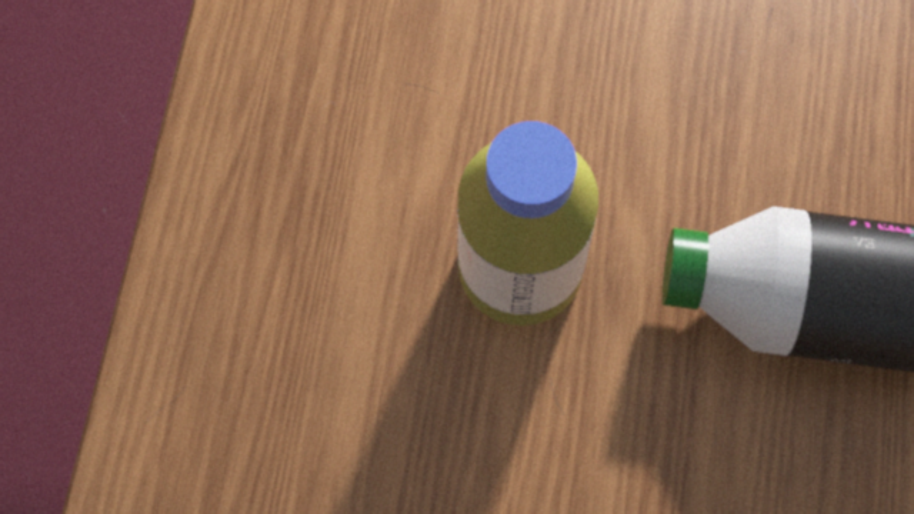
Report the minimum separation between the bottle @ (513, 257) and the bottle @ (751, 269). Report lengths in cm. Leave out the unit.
3.1
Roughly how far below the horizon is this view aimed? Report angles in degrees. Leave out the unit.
70
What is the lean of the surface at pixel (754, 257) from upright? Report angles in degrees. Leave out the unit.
58
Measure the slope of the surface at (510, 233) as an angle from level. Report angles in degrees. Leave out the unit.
60
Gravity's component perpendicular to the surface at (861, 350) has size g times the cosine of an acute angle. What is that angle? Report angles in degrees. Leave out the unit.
72
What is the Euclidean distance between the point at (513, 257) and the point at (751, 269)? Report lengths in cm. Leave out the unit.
9.1
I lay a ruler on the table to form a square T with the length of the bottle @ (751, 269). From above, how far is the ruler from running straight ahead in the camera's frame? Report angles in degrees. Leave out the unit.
8
